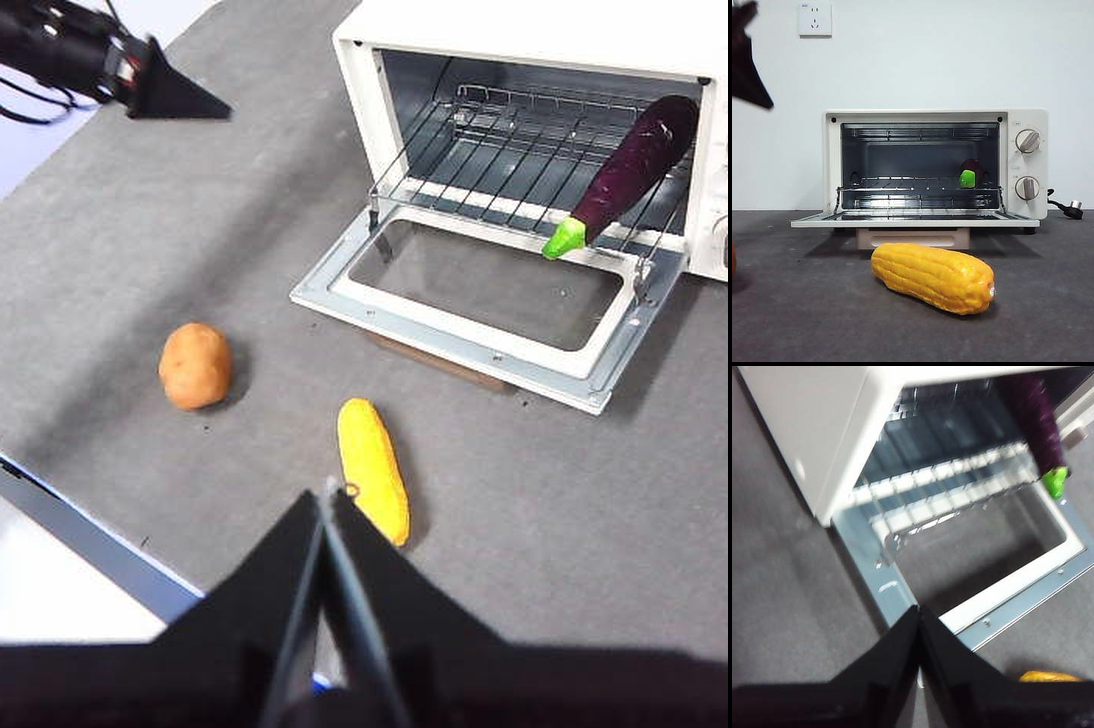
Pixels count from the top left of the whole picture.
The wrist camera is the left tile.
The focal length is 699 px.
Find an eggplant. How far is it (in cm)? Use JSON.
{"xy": [631, 167], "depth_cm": 51.1}
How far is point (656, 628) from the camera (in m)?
0.439
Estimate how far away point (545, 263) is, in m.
0.623
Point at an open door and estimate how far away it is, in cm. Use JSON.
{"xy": [477, 302], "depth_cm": 63.1}
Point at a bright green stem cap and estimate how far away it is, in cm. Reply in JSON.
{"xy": [565, 240], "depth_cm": 51.7}
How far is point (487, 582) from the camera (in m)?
0.486
